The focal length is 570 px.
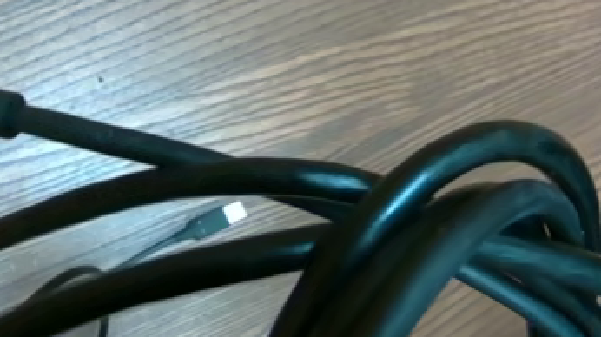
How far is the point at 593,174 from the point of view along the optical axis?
516 mm

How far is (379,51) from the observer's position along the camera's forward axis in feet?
1.456

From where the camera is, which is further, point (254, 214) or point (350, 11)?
point (350, 11)

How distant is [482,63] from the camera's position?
0.482 meters

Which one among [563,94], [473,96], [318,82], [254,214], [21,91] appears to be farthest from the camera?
[563,94]

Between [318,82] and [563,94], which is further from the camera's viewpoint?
[563,94]

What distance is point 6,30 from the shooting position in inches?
13.31

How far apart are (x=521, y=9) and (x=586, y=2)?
7.8 cm

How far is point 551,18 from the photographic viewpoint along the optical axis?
1.704 ft

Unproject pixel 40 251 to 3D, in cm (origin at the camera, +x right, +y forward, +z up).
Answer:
(-15.7, 33.0, -5.0)

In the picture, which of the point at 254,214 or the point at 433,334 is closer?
the point at 254,214

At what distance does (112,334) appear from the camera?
341 mm

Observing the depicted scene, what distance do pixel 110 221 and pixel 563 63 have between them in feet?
1.351

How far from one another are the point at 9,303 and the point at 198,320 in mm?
116

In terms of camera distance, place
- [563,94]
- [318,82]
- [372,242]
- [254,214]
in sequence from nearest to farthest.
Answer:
1. [372,242]
2. [254,214]
3. [318,82]
4. [563,94]

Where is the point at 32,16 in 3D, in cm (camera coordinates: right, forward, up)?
(-16.9, 34.5, 9.6)

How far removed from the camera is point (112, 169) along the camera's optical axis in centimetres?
35.4

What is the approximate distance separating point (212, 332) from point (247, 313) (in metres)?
0.027

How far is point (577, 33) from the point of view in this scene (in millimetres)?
529

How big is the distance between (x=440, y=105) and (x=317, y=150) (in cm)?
11.6

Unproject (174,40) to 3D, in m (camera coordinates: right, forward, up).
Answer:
(-0.086, 0.380, 0.086)

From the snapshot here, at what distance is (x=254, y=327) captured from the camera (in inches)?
14.88

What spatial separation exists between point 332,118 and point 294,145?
0.037 m
